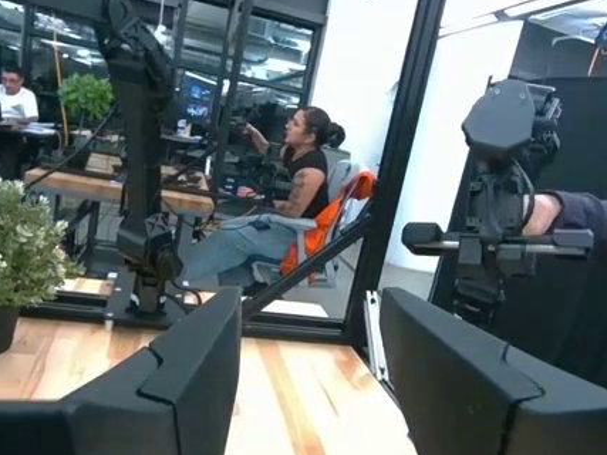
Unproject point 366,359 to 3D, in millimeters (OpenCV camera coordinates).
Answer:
(103, 220, 775)

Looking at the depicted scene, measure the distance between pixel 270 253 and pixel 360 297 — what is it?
1.488m

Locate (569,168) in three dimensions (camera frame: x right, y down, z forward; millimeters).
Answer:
(1261, -280, 2278)

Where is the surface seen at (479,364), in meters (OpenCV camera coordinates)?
(0.026, 0.020, 0.070)

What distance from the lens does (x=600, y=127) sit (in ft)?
7.108

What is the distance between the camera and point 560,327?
88.16 inches

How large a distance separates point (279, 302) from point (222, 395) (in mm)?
832

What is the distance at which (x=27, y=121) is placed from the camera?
328.9 centimetres

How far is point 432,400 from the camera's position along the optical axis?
0.082 meters

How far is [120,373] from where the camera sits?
0.064 metres

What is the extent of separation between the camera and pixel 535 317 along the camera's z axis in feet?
7.779

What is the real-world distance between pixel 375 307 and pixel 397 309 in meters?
0.705

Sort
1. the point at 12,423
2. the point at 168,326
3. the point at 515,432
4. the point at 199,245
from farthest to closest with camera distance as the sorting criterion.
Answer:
the point at 199,245 > the point at 168,326 > the point at 515,432 > the point at 12,423

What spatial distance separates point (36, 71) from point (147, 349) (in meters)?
3.950

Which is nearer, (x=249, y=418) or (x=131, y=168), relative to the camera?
(x=249, y=418)

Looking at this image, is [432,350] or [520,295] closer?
[432,350]

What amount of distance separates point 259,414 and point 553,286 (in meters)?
2.143

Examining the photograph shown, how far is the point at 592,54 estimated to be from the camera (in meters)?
3.767

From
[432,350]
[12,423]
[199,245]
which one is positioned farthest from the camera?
[199,245]

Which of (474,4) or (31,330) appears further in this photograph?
(474,4)

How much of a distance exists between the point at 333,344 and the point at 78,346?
0.410 metres

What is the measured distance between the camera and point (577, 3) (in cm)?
279.9

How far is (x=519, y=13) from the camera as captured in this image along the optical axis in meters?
3.095
